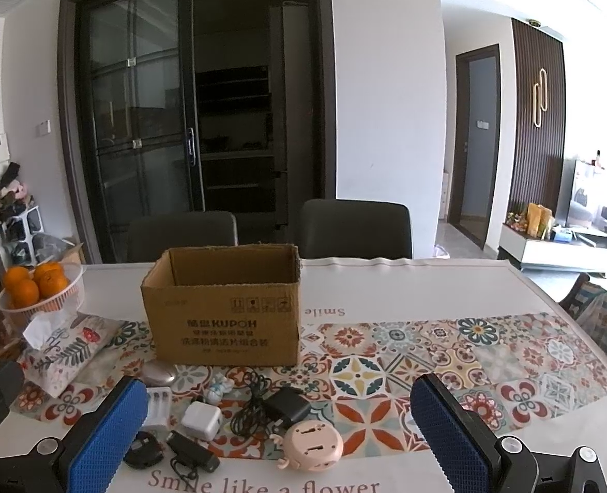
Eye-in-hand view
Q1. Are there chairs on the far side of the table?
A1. Yes, there are dark chairs on the far side of the table.

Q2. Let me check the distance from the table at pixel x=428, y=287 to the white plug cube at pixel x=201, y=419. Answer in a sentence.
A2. As the crow flies, the table at pixel x=428, y=287 to the white plug cube at pixel x=201, y=419 is 1.9 feet.

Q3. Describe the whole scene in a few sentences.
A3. A table with a colorful patterned covering holds a cardboard box, a basket of orange fruit, a tissue pack and a scatter of small items, including some with black cables. Two blue-padded gripper fingers reach in from the bottom of the view. Behind the table are dark chairs, a glass sliding door and a doorway to another room.

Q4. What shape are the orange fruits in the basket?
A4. Round

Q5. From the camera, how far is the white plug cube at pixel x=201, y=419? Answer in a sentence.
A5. The depth of the white plug cube at pixel x=201, y=419 is 1.1 feet.

